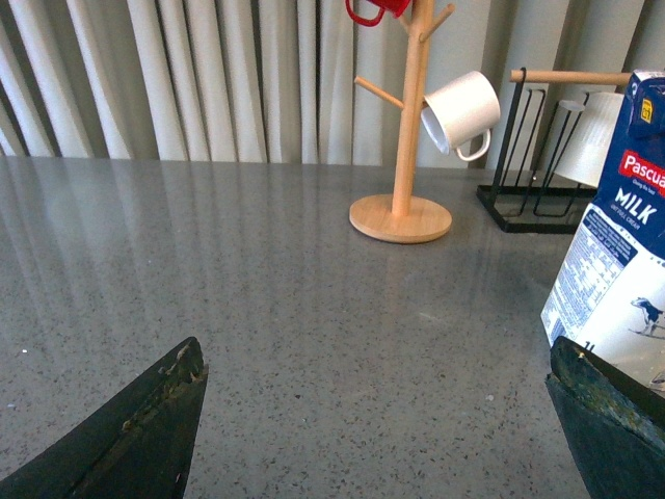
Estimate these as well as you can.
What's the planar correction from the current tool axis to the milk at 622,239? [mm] 174 mm to the right, 51 mm down.
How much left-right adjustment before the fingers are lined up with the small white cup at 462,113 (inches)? 5.0 in to the right.
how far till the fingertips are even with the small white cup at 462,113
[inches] 14.5 in.
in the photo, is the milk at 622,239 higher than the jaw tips Yes.
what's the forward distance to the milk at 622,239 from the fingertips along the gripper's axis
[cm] 15.1 cm.
